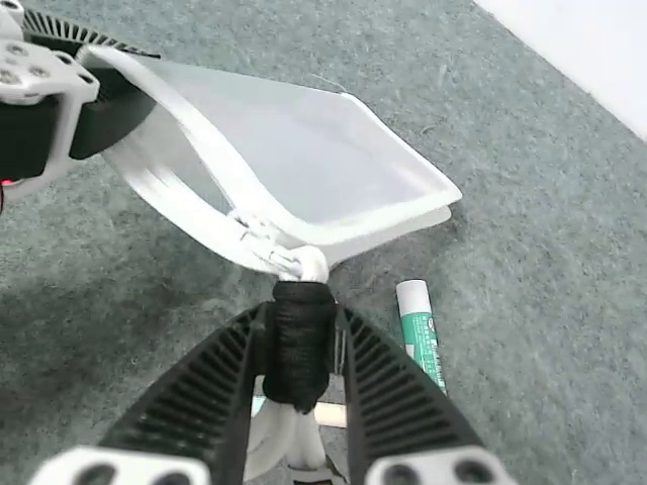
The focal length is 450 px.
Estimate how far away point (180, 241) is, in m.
0.295
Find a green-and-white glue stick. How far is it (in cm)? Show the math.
Location: (424, 334)
Endpoints: (405, 341), (435, 335)
Size in pixels = sqrt((435 - 405)^2 + (341 - 335)^2) = 31 px
Real size ≈ 1.9 cm
Distance = focal length * real size / size in pixels = 450 * 1.9 / 31 = 27.6 cm
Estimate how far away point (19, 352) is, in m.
0.251
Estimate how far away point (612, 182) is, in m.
0.384
